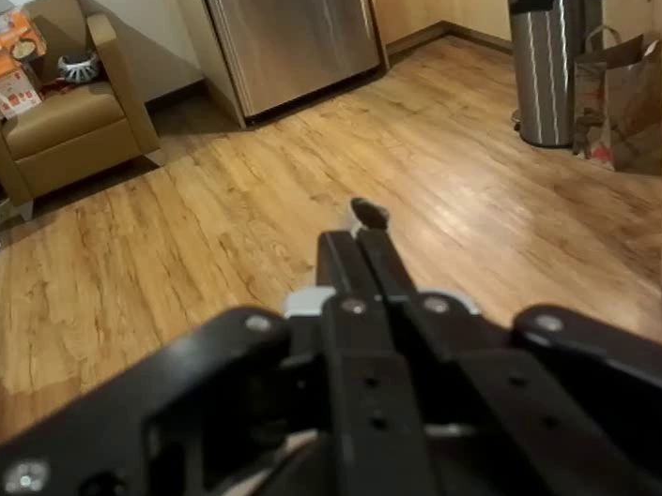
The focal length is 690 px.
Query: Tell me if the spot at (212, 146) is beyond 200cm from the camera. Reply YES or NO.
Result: YES
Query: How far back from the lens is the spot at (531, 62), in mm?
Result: 2601mm
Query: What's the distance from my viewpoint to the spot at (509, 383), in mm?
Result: 104mm
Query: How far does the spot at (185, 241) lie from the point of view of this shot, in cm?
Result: 285.1cm
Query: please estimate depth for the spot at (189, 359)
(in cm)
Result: 11.0cm
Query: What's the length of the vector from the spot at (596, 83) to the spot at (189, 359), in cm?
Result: 257.3cm
